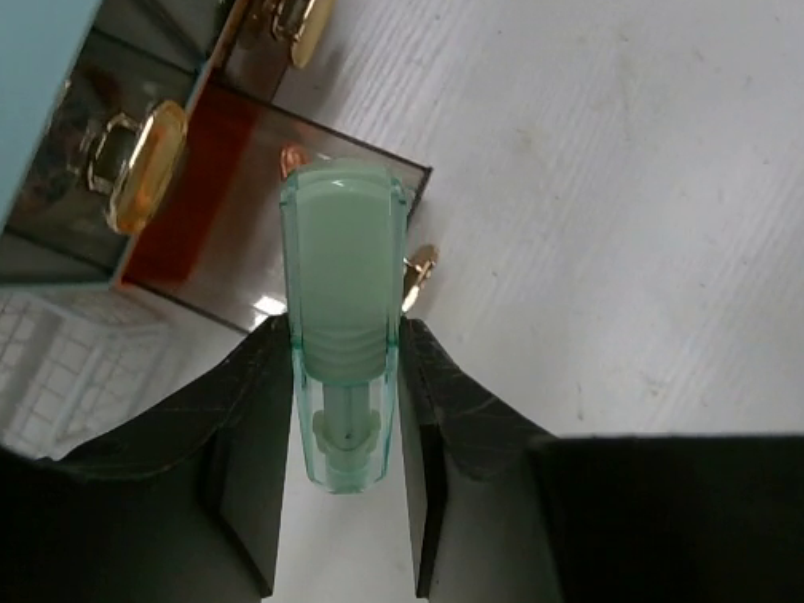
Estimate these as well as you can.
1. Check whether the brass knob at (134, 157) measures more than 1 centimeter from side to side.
Yes
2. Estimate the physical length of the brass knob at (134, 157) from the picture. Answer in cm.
3.3 centimeters
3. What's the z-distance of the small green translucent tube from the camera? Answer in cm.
13.2 centimeters
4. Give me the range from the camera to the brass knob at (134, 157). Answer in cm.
16.3 centimeters
